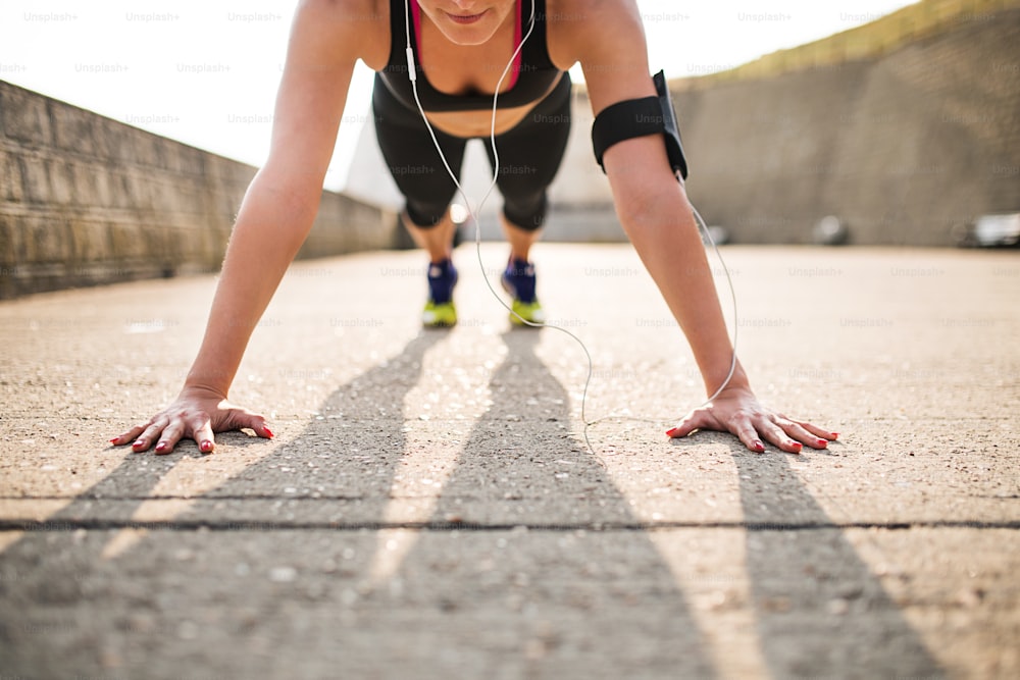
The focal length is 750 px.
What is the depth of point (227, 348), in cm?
73.8
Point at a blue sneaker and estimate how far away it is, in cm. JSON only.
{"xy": [441, 296], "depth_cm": 159.9}
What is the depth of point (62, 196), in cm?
195.8
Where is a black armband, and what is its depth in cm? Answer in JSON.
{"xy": [641, 124], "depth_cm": 81.1}
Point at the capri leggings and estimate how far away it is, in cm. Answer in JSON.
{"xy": [513, 147], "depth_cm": 134.0}
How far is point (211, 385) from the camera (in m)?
0.739
